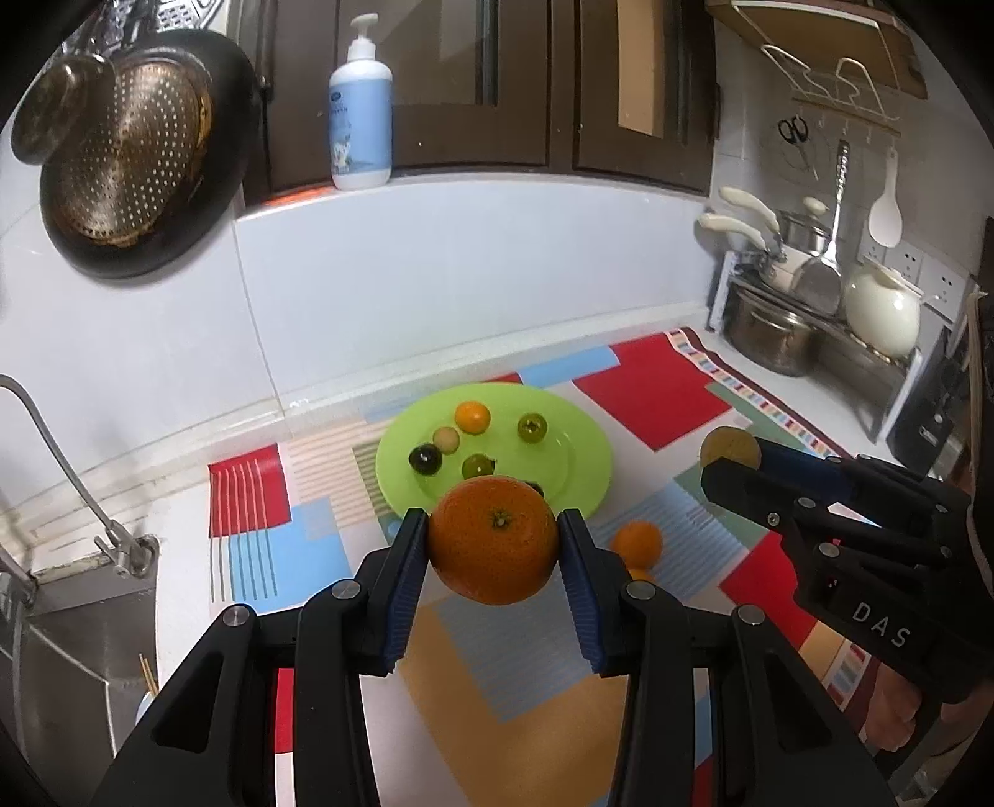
Of the large orange at (491, 531) and the dark fruit at (426, 458), the one with the larger depth is the dark fruit.
Of the small orange fruit at (637, 542) and the green plate at (571, 464), the one sitting further away is the green plate.
The width across the large orange at (491, 531) works out to 3.7cm.
Measured from the camera, the smaller orange at (471, 413) is 36.9cm away.
